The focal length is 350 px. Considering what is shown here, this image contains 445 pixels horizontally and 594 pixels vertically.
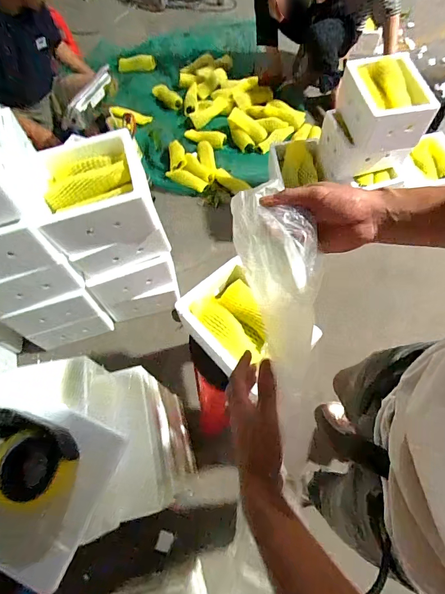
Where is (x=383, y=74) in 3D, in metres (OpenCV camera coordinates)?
(0.549, -0.758, 1.188)

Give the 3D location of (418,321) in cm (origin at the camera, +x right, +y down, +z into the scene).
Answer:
(85.2, 10.6, 151.1)

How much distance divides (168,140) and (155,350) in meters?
1.282

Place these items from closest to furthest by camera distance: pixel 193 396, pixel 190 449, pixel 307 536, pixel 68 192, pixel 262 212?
pixel 307 536, pixel 262 212, pixel 68 192, pixel 190 449, pixel 193 396

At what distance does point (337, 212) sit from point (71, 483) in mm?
615

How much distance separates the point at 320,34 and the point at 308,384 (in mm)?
1978

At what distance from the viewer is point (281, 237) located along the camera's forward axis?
388 mm

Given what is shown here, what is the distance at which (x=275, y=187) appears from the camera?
434 mm

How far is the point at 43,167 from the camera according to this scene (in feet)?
3.292

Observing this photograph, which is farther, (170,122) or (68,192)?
(170,122)

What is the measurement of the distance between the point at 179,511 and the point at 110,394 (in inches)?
28.66

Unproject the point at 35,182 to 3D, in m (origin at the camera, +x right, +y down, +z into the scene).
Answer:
(-0.533, -0.326, 0.994)

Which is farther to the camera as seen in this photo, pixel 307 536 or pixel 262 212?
pixel 262 212

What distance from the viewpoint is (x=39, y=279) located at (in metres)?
1.086

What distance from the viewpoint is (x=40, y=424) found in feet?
1.720

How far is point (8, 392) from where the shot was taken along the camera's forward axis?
1.988ft

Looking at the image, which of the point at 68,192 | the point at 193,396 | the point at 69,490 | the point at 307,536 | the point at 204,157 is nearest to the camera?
the point at 307,536

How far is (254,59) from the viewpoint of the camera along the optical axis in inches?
88.52

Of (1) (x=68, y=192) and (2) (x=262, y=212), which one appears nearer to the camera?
(2) (x=262, y=212)

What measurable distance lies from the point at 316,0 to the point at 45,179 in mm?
1713

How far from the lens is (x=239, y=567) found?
0.566 metres

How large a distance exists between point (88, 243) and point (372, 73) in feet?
3.654

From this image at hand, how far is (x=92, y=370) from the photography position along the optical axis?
29.24 inches
